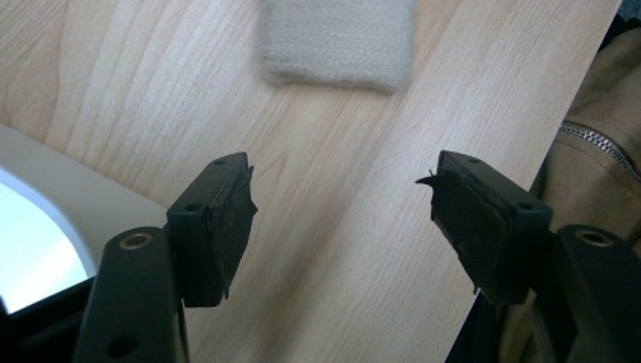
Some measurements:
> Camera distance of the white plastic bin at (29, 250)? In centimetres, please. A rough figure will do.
about 15 cm
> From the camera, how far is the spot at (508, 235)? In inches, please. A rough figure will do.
about 3 in
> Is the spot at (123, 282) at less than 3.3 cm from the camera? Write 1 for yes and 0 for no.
0
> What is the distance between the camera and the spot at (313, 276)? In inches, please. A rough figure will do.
about 7 in
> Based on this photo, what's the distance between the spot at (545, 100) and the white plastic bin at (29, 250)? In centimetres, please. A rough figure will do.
about 28 cm
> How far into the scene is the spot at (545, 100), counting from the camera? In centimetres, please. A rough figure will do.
about 18 cm
